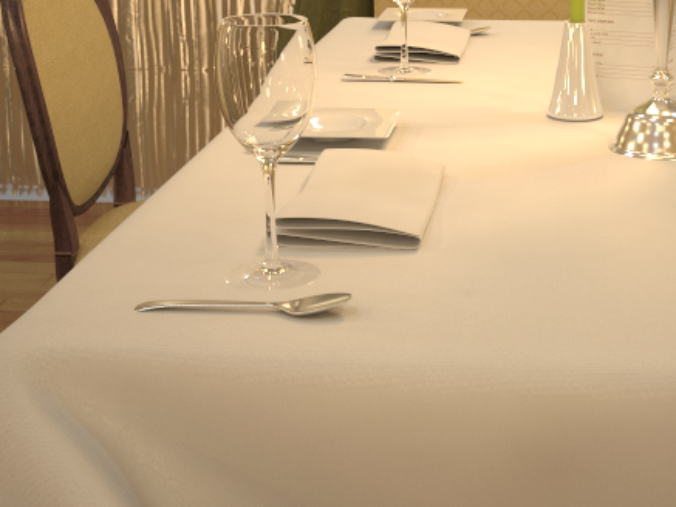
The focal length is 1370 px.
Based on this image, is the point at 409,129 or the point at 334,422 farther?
the point at 409,129

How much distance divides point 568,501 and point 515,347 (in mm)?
121

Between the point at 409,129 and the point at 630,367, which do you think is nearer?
the point at 630,367

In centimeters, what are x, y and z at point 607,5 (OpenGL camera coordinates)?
(36, 34, -182)

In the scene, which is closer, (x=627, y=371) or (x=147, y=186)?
(x=627, y=371)

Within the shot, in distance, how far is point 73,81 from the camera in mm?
2284

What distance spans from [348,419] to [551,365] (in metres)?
0.16

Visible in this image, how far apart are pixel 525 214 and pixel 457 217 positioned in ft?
0.23

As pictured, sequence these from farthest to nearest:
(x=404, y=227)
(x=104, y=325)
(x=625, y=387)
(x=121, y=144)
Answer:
(x=121, y=144) → (x=404, y=227) → (x=104, y=325) → (x=625, y=387)

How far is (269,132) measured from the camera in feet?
3.79

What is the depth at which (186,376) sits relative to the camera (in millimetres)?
1065

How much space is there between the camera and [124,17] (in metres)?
4.10

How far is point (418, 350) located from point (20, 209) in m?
3.29

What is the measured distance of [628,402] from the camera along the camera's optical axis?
1.01 metres

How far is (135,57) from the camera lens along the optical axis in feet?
13.5

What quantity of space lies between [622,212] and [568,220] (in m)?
0.06

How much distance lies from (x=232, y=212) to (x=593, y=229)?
368 millimetres

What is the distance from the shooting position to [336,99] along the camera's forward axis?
195 cm

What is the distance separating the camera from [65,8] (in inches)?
91.1

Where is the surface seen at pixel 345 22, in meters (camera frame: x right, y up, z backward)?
(0.01, 0.45, -2.63)

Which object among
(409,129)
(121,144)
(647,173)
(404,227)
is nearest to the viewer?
(404,227)

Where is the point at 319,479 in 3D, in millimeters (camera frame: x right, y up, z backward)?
(-13, -171, -1065)

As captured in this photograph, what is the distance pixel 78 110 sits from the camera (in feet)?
7.50
